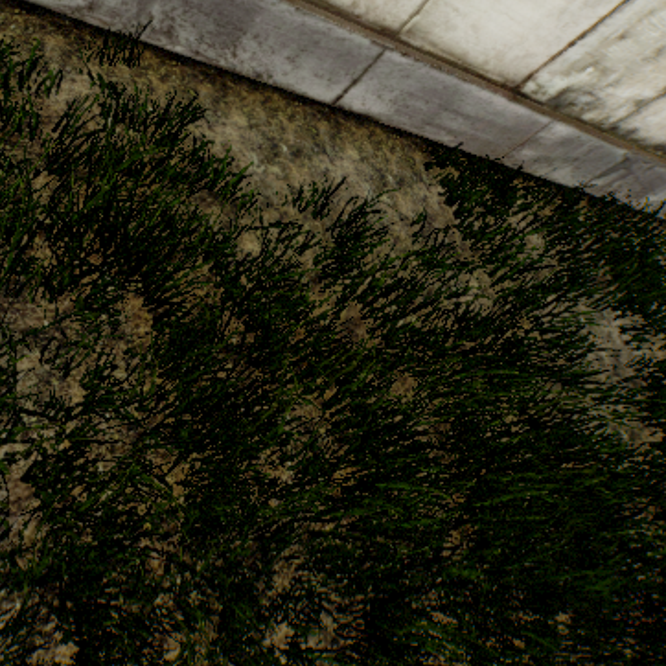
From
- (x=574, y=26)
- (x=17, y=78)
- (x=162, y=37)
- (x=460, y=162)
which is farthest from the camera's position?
(x=460, y=162)

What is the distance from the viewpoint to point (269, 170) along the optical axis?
12.7 feet

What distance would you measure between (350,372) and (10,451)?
173 cm

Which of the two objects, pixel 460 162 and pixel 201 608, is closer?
pixel 201 608

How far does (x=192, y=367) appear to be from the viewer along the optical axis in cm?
283

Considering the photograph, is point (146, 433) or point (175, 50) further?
point (175, 50)

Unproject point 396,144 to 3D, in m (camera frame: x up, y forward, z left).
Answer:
(1.61, 4.87, -0.51)

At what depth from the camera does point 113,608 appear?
7.39 feet

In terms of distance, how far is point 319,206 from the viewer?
159 inches

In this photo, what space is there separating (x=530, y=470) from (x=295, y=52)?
3.16m

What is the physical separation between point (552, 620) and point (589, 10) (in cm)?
388

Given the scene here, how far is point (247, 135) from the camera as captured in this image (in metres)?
3.87

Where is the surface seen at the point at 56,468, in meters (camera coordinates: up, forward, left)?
(-0.49, 2.19, 1.05)

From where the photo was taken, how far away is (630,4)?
388cm

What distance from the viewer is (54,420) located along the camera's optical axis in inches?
98.9

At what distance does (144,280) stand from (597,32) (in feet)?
11.7

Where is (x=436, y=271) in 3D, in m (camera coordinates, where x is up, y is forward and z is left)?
(0.49, 4.46, -0.75)

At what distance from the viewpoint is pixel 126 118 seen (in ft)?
10.5

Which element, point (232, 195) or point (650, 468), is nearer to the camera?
point (232, 195)

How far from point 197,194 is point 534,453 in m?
2.80

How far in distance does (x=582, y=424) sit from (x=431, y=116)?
2517mm

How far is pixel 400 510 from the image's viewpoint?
10.1 feet

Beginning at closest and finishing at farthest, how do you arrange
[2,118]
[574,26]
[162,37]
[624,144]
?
[2,118], [162,37], [574,26], [624,144]
